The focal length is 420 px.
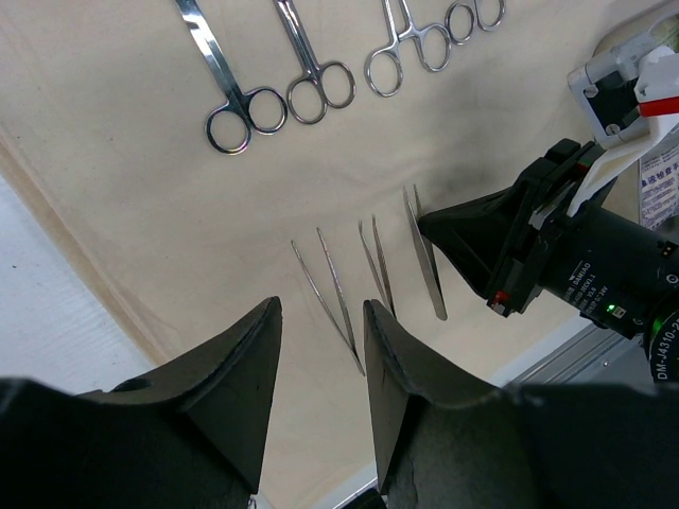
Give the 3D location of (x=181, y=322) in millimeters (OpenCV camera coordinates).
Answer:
(-104, 42, 277)

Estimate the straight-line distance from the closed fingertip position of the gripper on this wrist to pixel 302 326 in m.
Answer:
0.173

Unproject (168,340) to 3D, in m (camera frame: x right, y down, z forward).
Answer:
(-0.113, 0.054, 0.277)

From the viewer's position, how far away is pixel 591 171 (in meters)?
0.200

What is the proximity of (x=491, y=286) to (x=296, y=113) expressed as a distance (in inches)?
6.57

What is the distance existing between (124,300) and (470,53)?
0.965ft

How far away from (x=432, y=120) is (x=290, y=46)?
0.117 meters

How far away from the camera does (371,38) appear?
0.891 ft

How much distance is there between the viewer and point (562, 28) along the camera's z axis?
0.332 m

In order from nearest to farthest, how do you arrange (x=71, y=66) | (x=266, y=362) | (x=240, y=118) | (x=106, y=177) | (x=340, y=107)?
(x=266, y=362), (x=71, y=66), (x=106, y=177), (x=240, y=118), (x=340, y=107)

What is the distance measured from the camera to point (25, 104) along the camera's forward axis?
0.208 meters

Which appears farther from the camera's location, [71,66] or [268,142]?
[268,142]

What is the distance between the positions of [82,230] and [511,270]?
25.3 cm

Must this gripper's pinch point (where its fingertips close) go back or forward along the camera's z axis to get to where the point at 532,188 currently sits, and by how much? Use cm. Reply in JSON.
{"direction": "forward", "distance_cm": 6.9}

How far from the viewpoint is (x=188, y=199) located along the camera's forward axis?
0.255 m

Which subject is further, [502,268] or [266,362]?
[502,268]

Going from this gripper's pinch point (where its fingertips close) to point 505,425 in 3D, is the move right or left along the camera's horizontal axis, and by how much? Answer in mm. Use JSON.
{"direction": "right", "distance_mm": 18}

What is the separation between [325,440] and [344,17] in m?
0.330

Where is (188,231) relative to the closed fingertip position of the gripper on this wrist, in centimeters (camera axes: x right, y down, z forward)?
(-8.8, -3.4, 11.2)

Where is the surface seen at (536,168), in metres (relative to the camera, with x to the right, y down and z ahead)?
(0.106, -0.049, 0.221)

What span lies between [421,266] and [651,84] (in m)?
0.204

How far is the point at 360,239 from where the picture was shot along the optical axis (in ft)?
1.033

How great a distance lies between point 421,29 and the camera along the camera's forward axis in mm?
284

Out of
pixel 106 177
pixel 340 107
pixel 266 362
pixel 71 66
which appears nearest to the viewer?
pixel 266 362

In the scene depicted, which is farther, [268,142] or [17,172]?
[268,142]

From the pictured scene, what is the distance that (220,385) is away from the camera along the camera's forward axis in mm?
75

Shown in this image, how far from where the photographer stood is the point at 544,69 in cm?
33.7
